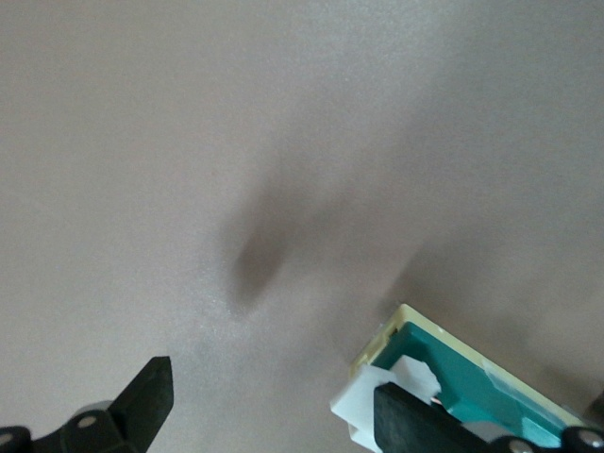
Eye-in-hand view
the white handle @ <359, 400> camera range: 14.5 centimetres
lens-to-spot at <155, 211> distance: 17.4 centimetres
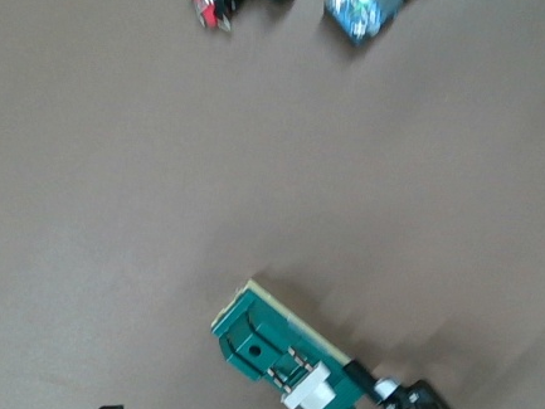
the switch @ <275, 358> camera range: 33.3 centimetres
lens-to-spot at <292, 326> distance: 35.4 centimetres
